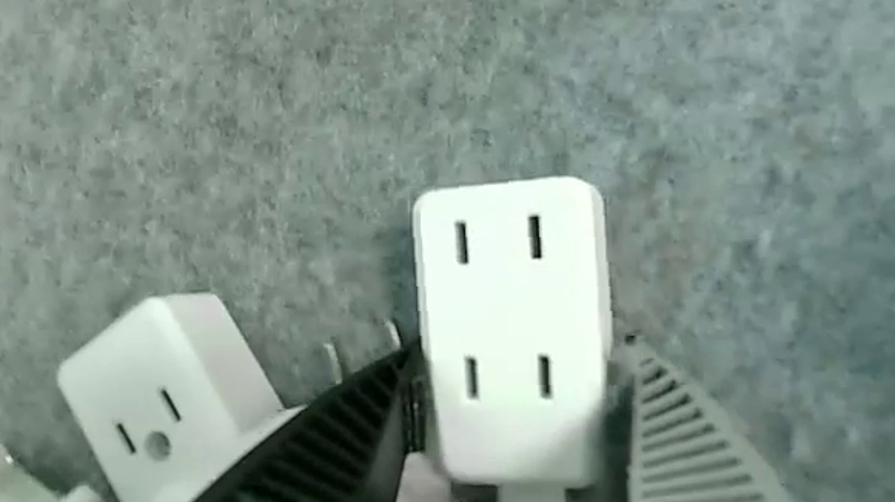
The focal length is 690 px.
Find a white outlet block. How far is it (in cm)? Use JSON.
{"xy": [513, 307], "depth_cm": 10.6}
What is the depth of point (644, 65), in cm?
11.2
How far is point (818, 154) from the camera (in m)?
0.106
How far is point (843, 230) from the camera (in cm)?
10.5
